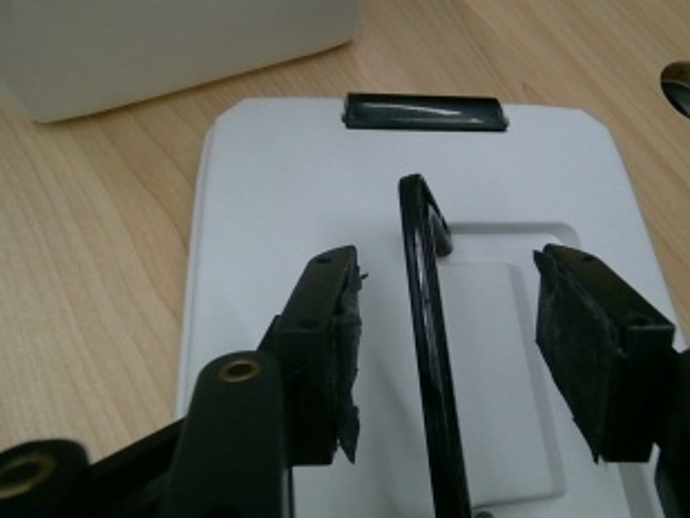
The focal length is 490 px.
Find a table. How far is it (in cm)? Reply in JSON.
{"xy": [45, 318], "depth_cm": 17.1}
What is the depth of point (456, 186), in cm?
19.2
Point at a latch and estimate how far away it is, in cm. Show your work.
Position in the image: (423, 110)
Opposite edges: (345, 112), (503, 112)
Size in pixels = 503 - 345 = 158 px
Actual size: about 6.8 cm
Distance = focal length * actual size / size in pixels = 490 * 6.8 / 158 = 21.1 cm
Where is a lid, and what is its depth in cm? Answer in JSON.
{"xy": [271, 184], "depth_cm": 17.9}
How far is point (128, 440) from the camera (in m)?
0.159
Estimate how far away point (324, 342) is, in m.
0.074
